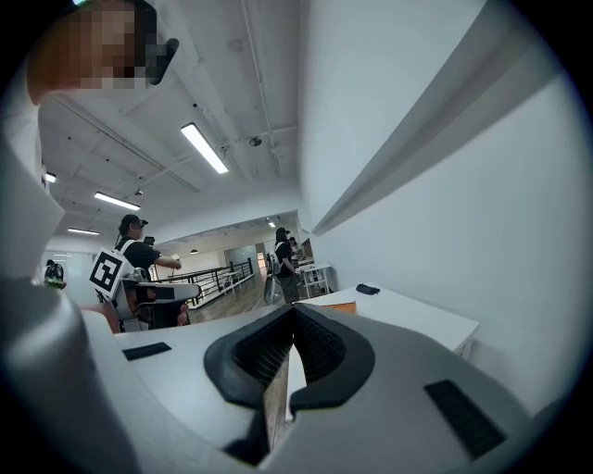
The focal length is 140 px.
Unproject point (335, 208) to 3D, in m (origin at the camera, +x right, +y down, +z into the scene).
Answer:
(0.441, -0.294, 1.520)

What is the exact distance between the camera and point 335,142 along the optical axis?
924 mm

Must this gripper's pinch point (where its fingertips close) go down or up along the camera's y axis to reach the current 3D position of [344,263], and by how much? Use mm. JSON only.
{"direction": "down", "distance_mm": 340}

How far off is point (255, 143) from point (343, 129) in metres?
1.613

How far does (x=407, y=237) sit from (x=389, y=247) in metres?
0.192

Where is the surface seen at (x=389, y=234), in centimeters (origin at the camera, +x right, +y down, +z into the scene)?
(62.3, -0.2, 83.8)

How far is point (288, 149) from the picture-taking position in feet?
8.246

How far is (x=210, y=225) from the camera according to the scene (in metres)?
3.319

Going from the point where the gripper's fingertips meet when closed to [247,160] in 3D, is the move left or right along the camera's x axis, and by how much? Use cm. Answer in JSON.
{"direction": "left", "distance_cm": 104.9}

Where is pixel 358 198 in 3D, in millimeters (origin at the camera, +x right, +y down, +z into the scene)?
(539, -319, 1148)

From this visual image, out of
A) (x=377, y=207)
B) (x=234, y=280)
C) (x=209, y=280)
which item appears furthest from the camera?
(x=234, y=280)

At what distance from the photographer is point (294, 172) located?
11.154 feet

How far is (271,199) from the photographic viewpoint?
3435 mm

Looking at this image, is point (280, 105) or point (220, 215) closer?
point (280, 105)

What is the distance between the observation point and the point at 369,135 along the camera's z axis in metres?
0.557

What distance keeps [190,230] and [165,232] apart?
3.224 ft

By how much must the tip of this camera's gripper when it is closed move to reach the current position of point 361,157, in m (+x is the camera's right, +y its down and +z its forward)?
(0.370, -0.482, 0.574)

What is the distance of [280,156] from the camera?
8.806 ft

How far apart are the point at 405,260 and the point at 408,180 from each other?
0.466 meters

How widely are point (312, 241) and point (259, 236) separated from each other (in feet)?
6.447

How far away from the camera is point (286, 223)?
203.34 inches

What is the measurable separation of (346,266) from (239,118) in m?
2.744

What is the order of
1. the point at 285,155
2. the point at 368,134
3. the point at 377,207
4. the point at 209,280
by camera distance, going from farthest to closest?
the point at 209,280, the point at 285,155, the point at 377,207, the point at 368,134

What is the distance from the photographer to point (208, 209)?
132.59 inches

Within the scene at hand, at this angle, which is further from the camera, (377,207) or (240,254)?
(240,254)

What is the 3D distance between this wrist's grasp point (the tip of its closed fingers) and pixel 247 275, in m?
4.979
